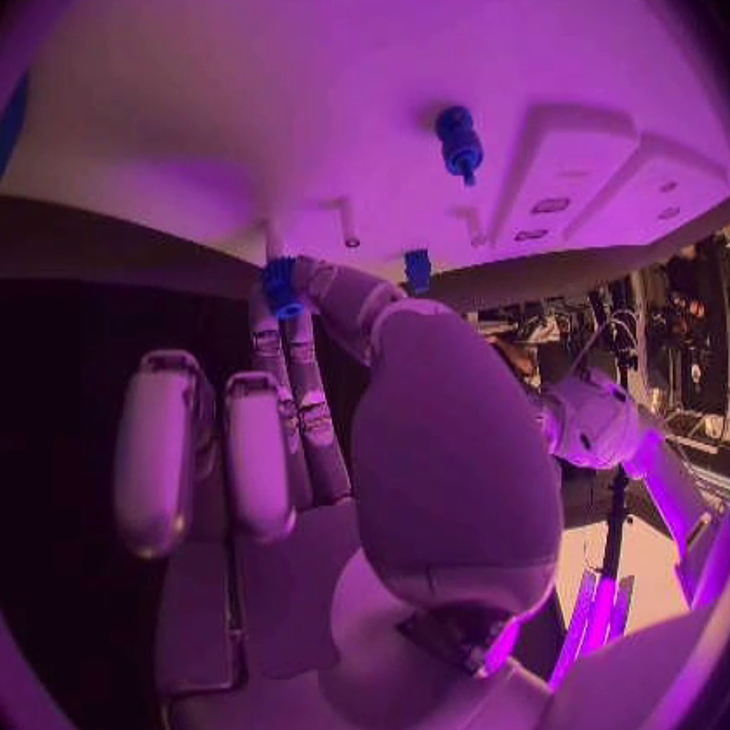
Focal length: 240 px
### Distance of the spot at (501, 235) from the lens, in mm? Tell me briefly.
The distance between the lens and the spot at (501, 235) is 136 millimetres.

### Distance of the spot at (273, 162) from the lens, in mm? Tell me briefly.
The distance between the lens and the spot at (273, 162) is 70 millimetres.

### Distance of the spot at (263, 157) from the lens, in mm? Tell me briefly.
The distance between the lens and the spot at (263, 157) is 66 millimetres.

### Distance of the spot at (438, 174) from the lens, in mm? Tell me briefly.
The distance between the lens and the spot at (438, 174) is 90 millimetres.

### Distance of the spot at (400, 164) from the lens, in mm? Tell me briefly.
The distance between the lens and the spot at (400, 164) is 83 millimetres.

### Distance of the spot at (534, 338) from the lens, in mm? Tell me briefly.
The distance between the lens and the spot at (534, 338) is 1242 millimetres.

